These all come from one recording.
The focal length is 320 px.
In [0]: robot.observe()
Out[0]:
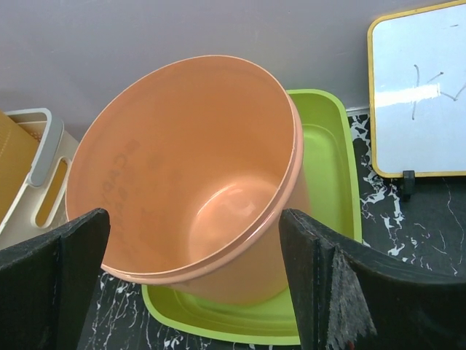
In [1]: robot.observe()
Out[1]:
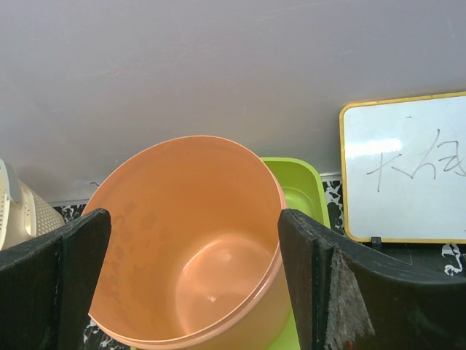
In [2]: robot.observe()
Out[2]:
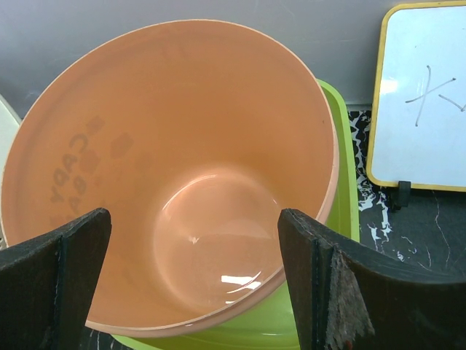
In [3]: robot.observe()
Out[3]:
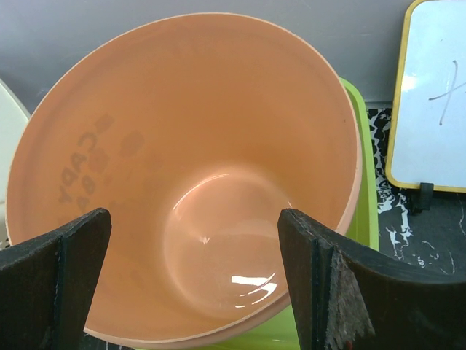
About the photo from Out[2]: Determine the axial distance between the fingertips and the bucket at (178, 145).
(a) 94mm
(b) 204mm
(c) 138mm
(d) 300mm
b
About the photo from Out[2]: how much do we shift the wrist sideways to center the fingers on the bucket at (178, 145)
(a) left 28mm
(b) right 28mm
a
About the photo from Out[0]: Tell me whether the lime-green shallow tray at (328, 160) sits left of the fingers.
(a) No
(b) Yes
a
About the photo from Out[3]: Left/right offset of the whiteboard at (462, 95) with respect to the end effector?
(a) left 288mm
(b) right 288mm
b
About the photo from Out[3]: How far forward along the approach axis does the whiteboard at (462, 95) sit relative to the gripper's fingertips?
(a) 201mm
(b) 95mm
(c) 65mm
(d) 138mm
a
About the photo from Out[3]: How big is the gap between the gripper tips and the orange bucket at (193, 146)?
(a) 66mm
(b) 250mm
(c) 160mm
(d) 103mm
b
